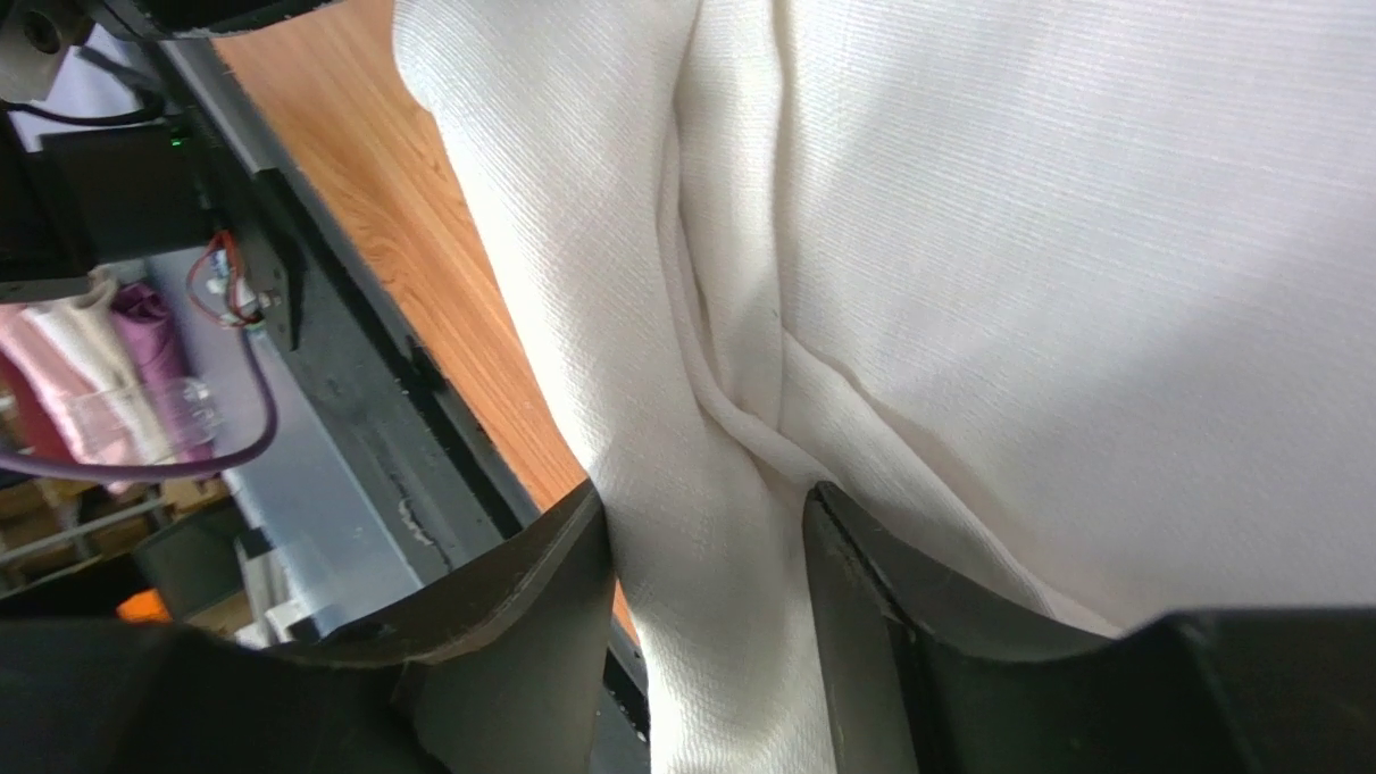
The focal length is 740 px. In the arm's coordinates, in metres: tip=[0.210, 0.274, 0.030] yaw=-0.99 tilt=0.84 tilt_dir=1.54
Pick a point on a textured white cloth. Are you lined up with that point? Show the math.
Textured white cloth: at (997, 259)
Spot straight below the gripper: (715, 491)
Offset right in the picture ~ 0.045 m
Offset up in the picture ~ 0.052 m
Picture right, in the arm's axes = (cos(yaw), sin(yaw)) = (cos(-0.99), sin(-0.99)) = (0.549, -0.836)
Picture up, in the arm's axes = (-sin(yaw), cos(yaw)) = (0.836, 0.549)
Move = offset right * picture right + offset up * picture up = 0.045 * (0.549, -0.836) + 0.052 * (0.836, 0.549) = (0.068, -0.009) m
Goal = tip + move = (0.210, 0.274) + (0.068, -0.009) = (0.278, 0.265) m
Distance to move = sqrt(0.068**2 + (-0.009)**2) = 0.069 m
Lined up (within 0.02 m)? 0.069 >= 0.02, so no
